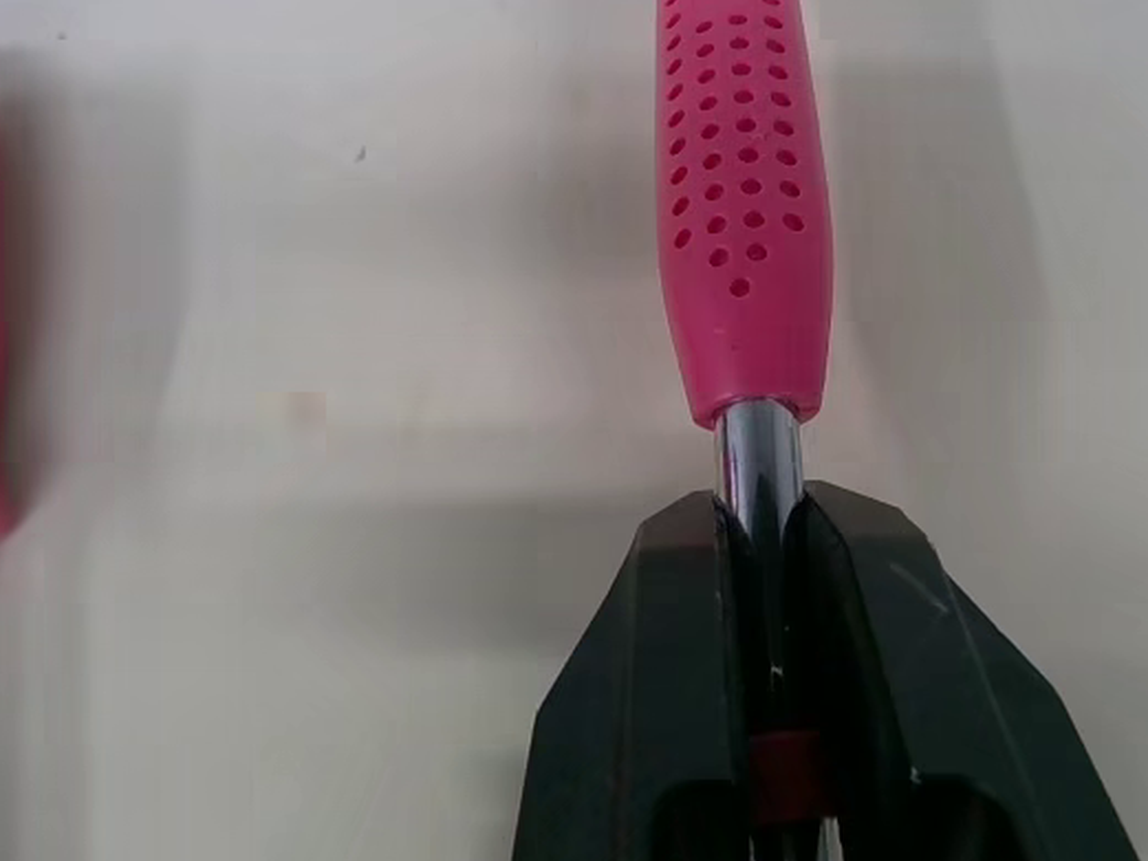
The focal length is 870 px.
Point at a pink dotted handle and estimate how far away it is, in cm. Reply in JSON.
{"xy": [745, 212], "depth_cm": 10.2}
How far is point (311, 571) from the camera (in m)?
0.111
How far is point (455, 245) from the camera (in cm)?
13.0
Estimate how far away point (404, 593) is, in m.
0.110
